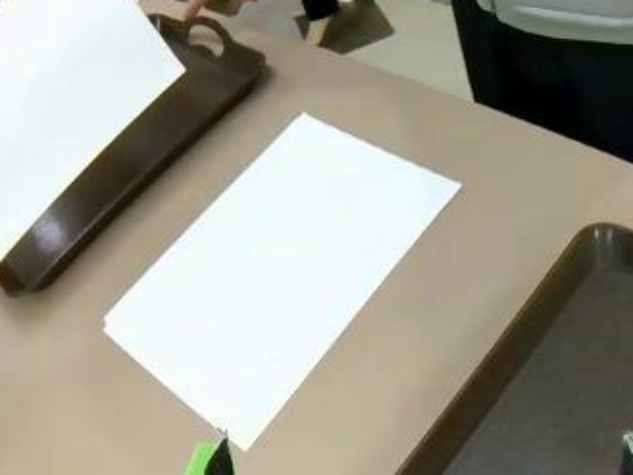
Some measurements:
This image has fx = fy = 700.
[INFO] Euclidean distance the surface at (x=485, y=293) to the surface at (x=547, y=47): 372 millimetres
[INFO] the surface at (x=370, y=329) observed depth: 553 millimetres
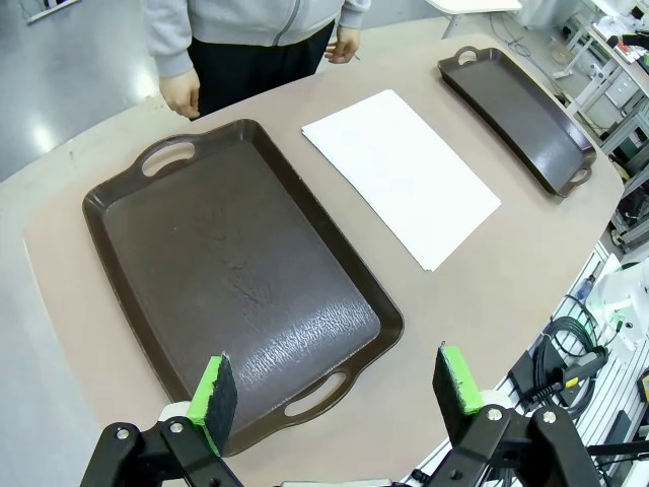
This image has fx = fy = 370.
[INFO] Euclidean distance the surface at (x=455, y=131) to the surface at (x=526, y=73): 371 millimetres
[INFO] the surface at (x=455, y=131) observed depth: 645 millimetres
